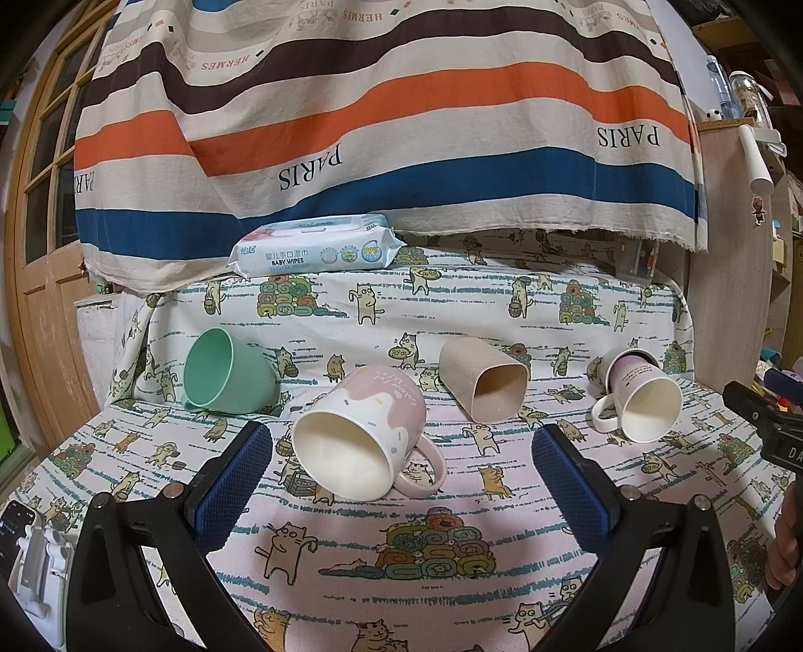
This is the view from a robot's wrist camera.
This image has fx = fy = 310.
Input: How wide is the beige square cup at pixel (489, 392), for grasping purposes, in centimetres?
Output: about 7.7 centimetres
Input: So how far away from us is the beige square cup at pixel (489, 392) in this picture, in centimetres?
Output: about 37.1 centimetres
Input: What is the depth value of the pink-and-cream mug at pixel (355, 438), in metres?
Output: about 0.227 metres
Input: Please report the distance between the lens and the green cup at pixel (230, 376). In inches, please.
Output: about 10.9 inches
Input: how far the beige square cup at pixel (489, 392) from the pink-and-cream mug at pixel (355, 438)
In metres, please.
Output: about 0.205 metres
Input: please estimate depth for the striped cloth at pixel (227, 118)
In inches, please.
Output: about 11.7 inches
